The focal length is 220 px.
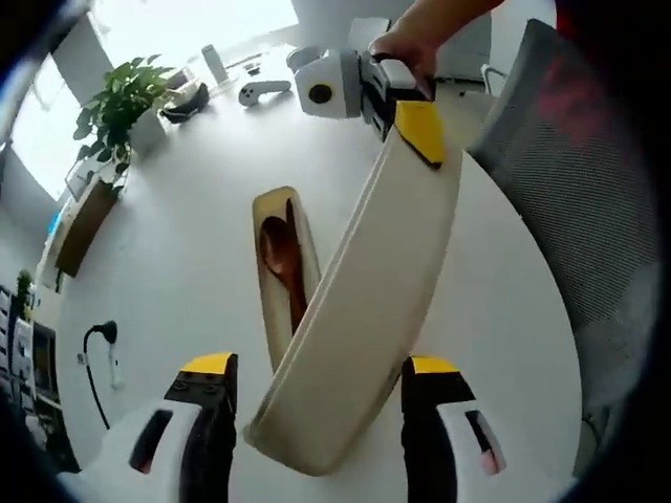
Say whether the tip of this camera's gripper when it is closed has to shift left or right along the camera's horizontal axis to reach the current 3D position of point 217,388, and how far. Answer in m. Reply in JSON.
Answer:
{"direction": "left", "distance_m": 0.042}

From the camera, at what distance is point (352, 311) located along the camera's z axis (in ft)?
0.313

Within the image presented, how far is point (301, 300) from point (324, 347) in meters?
0.092

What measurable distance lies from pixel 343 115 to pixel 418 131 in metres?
0.114

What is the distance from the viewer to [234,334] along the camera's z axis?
191 mm

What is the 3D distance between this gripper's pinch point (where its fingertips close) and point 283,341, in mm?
57

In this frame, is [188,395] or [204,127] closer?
[188,395]

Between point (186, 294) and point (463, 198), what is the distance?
0.341m

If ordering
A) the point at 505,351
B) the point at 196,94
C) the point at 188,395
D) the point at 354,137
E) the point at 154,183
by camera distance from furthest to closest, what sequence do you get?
the point at 196,94 > the point at 154,183 > the point at 354,137 > the point at 505,351 > the point at 188,395

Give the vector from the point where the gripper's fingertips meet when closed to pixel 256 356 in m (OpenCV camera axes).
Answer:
(-0.062, 0.042, 0.054)

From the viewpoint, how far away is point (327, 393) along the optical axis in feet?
0.285

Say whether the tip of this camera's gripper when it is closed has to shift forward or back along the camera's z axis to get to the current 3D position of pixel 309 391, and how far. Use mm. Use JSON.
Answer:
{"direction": "back", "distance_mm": 38}

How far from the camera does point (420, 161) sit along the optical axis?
11.4 cm

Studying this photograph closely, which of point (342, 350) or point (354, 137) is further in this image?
point (354, 137)

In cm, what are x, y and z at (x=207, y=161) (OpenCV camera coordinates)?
(-22.4, -17.2, 34.4)

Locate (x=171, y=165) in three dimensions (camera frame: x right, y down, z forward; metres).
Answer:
(-0.359, -0.205, 0.386)

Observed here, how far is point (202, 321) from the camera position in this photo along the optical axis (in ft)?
0.664

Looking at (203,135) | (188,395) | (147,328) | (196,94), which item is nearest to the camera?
(188,395)

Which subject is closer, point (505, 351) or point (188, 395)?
point (188, 395)

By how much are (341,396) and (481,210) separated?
234 mm

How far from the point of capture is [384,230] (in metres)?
0.104

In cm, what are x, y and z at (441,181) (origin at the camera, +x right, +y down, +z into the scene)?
(6.6, -4.2, 11.2)

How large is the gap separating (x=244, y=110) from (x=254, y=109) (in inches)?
1.29

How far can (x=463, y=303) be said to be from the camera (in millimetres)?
167

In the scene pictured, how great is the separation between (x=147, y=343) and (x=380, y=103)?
1.227 feet

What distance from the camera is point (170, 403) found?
51mm

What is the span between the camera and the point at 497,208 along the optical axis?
0.201 metres
